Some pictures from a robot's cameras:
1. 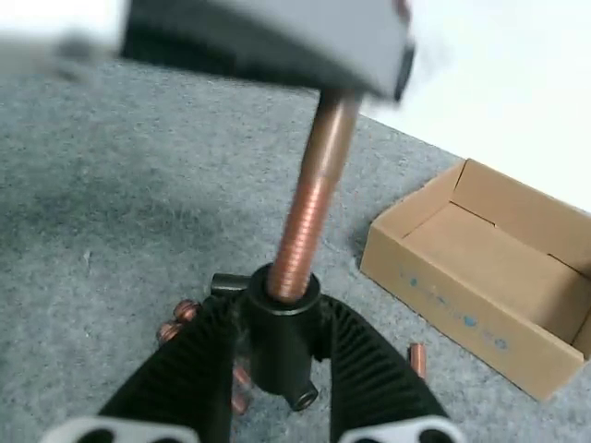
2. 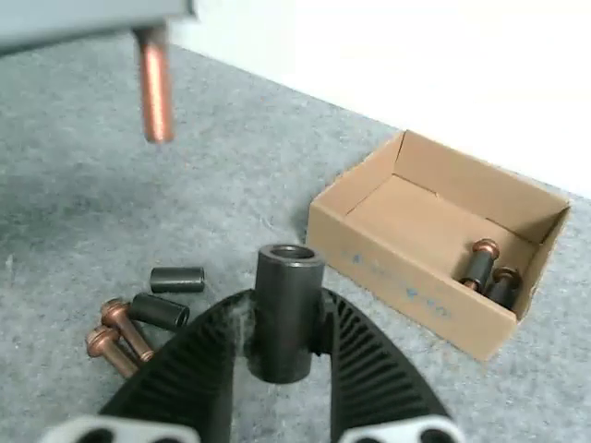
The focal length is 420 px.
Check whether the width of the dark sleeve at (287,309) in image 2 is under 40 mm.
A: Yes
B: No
A
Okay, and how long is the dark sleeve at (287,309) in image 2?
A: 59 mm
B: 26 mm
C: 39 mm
C
